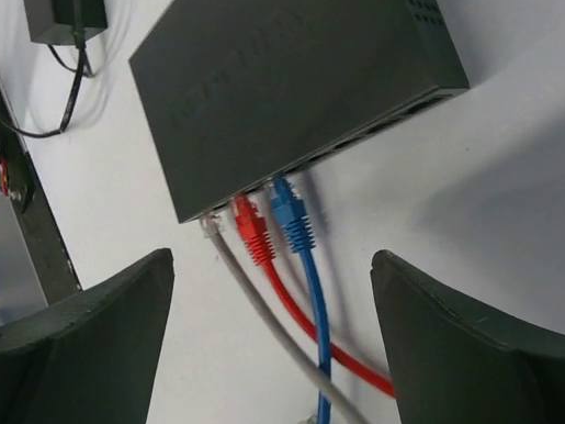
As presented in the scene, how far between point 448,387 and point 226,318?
0.19m

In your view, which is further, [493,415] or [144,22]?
[144,22]

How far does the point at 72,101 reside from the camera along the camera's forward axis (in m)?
0.33

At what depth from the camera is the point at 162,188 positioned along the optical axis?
29.0 cm

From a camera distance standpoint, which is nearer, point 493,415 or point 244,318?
point 493,415

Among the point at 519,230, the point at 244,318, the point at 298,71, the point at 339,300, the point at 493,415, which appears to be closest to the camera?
the point at 493,415

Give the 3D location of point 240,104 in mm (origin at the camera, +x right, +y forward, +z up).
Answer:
(-19, 191, 48)

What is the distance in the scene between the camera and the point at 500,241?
0.485 feet

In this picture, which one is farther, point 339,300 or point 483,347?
point 339,300

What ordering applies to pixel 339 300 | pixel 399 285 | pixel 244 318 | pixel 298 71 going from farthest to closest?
pixel 244 318
pixel 339 300
pixel 298 71
pixel 399 285

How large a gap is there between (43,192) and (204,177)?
1.186ft

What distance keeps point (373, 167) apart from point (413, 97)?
0.05 metres

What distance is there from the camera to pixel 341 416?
208 millimetres

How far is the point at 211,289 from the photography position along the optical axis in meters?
0.27

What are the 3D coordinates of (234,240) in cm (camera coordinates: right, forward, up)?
(-2.7, 24.2, -1.6)

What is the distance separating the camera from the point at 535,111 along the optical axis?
0.13 meters

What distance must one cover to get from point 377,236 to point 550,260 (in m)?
0.06

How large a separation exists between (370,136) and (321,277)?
6.9 cm

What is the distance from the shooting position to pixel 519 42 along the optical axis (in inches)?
5.25

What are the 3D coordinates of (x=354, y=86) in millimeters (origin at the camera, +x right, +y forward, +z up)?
(25, 148, 43)

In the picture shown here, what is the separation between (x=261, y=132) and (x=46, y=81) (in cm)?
34.0

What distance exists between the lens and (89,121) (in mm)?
364

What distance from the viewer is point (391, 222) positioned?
0.18m
